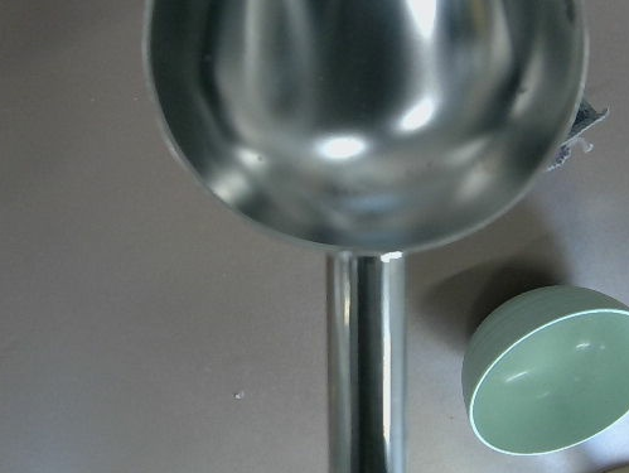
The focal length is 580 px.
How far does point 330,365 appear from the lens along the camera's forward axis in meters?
0.11

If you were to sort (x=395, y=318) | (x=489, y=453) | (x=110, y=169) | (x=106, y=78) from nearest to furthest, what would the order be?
1. (x=395, y=318)
2. (x=106, y=78)
3. (x=110, y=169)
4. (x=489, y=453)

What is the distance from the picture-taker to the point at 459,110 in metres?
0.12

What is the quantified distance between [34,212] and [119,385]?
138 millimetres

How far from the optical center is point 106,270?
0.34 meters

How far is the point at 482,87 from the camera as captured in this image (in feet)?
0.38

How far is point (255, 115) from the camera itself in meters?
0.12

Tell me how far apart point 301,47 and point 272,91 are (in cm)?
1.0

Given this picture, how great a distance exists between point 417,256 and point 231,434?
0.638 ft

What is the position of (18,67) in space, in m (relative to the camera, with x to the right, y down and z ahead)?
(-0.140, -0.080, 0.272)

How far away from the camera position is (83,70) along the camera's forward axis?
10.95 inches

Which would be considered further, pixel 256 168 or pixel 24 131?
pixel 24 131

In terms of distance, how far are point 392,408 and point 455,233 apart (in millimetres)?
38

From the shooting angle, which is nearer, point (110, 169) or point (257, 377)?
point (110, 169)

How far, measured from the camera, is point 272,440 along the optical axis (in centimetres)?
45.0

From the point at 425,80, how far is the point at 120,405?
0.36m

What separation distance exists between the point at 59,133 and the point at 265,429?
0.26m

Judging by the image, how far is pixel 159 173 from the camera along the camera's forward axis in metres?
0.31

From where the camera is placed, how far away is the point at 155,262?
34.5cm

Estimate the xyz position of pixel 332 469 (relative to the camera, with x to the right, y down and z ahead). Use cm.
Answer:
(0.3, 4.4, 11.3)

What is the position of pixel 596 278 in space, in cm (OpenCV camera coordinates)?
(20.0, 2.9, 41.5)

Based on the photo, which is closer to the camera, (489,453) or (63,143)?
(63,143)

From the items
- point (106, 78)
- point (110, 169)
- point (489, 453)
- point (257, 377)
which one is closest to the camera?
point (106, 78)
